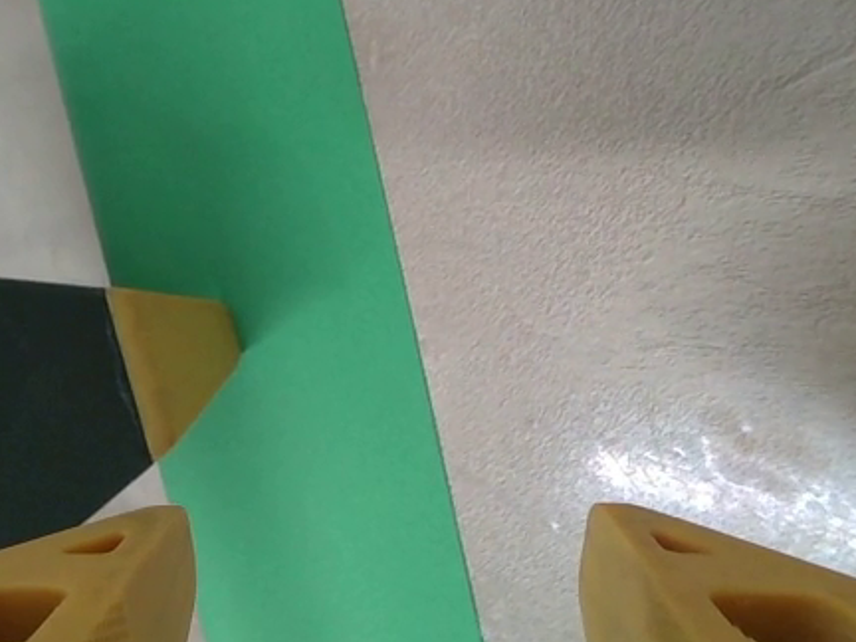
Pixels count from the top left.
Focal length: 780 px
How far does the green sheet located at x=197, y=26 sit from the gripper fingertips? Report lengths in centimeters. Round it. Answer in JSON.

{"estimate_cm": 13}

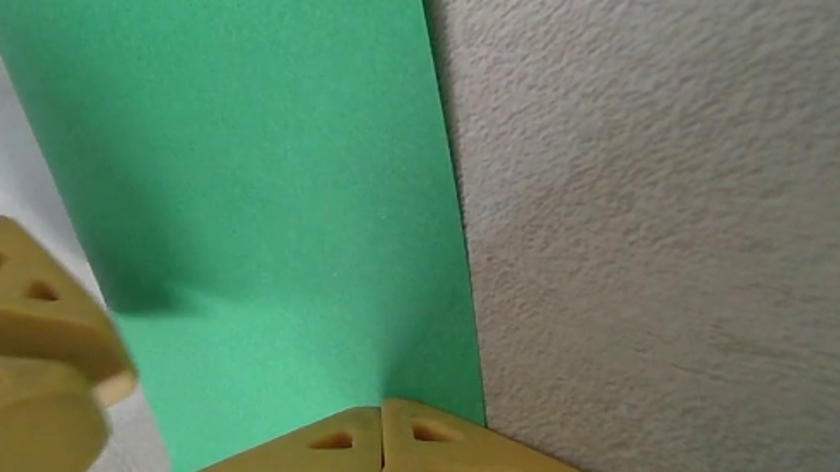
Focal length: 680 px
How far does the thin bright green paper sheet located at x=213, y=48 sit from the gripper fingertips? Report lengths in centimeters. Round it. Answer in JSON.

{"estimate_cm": 6}

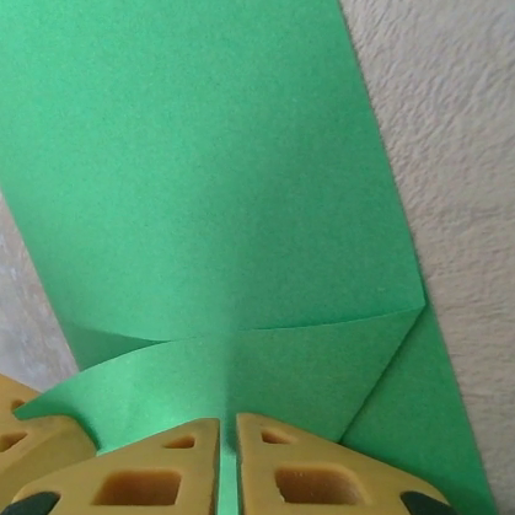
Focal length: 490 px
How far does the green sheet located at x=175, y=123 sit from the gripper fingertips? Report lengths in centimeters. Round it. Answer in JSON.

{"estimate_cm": 6}

